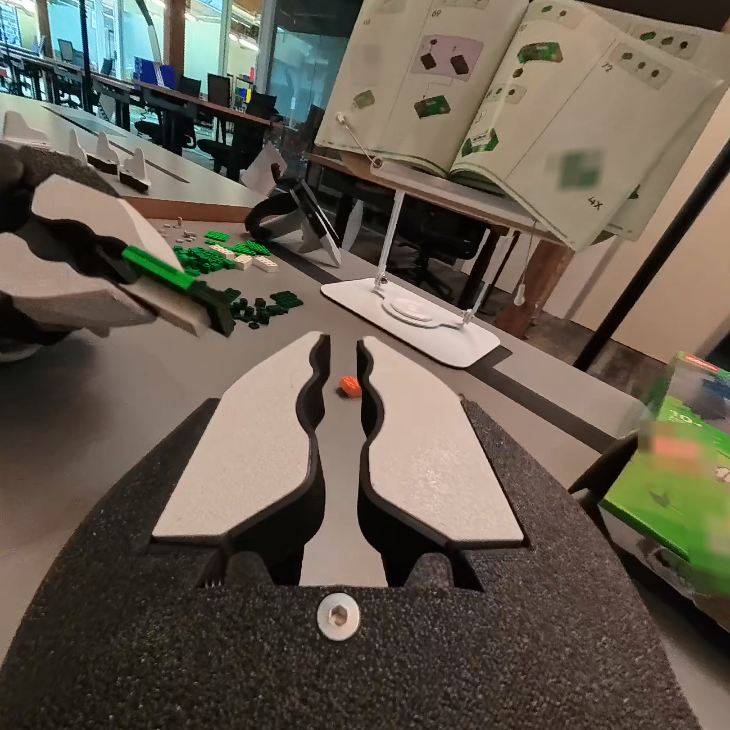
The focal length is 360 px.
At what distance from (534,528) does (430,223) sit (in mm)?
1869

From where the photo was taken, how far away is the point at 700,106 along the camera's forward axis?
1.131 ft

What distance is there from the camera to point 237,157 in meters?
3.030

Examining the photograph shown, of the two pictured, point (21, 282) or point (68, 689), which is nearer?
point (68, 689)

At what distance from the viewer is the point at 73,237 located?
174 millimetres

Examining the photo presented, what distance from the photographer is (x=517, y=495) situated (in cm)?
7.3

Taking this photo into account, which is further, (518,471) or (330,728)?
(518,471)

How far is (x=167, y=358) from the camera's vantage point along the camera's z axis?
0.915 feet

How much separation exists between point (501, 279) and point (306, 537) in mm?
3995

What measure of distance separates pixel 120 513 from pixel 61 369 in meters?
0.239

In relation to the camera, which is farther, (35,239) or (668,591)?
(668,591)

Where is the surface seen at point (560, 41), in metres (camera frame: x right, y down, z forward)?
(0.179, -0.299, 0.349)

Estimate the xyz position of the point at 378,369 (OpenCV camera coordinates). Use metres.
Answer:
(0.004, 0.002, 0.106)

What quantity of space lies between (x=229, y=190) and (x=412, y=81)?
50.3cm

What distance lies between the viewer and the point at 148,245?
0.537ft

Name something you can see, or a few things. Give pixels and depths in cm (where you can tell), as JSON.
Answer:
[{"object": "bench", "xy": [27, 448], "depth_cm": 18.1}, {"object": "orange stud", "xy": [350, 387]}]

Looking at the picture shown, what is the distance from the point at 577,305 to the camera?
136.78 inches

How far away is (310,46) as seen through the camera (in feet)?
15.252
